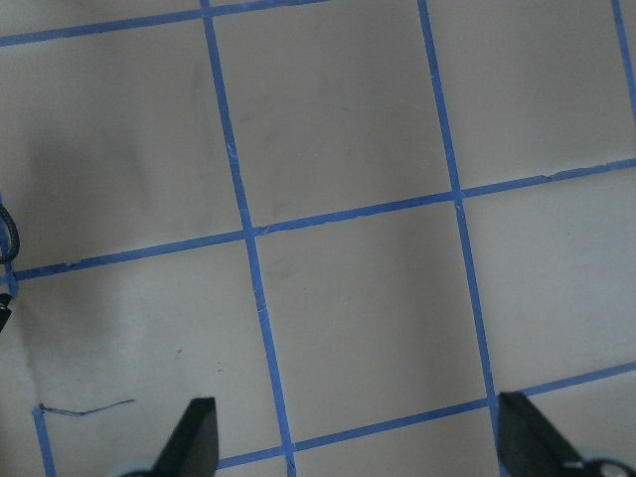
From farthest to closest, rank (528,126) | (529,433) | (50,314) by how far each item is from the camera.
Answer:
(528,126), (50,314), (529,433)

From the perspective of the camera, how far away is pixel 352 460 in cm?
51.7

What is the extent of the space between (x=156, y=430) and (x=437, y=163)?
424 mm

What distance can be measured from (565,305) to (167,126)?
494 mm

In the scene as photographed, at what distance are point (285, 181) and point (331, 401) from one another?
24.9 cm

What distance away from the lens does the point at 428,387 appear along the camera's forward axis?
0.525 meters

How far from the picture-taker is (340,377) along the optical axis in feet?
1.686

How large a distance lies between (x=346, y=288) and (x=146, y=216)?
0.228 m

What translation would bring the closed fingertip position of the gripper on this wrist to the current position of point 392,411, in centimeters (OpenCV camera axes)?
(6.9, 13.8, 36.1)

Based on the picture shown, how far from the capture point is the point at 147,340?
490mm

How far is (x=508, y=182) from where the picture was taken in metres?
0.532

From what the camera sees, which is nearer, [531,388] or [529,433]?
[529,433]

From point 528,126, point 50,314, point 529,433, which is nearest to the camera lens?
point 529,433

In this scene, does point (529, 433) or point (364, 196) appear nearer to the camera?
point (529, 433)

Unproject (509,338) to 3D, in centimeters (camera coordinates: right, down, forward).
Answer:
(21.9, 11.6, 53.5)

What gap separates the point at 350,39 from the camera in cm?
50.9

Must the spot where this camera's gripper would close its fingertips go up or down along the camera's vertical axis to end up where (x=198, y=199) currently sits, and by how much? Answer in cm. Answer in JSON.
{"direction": "up", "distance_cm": 10.0}

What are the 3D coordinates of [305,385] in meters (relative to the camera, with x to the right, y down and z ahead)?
(-0.016, 0.162, 0.510)

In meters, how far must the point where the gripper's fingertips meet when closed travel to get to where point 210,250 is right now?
0.363

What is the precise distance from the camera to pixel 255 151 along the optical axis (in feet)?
1.638

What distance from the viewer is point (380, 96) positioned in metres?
0.513

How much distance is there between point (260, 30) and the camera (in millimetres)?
497

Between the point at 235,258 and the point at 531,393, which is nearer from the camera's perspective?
the point at 235,258

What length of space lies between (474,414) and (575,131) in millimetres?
350

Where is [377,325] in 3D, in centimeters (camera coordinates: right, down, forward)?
(6.4, 9.7, 51.8)

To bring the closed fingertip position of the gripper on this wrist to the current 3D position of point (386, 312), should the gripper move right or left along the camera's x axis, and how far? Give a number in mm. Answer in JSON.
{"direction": "right", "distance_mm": 62}

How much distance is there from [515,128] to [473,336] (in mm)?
244
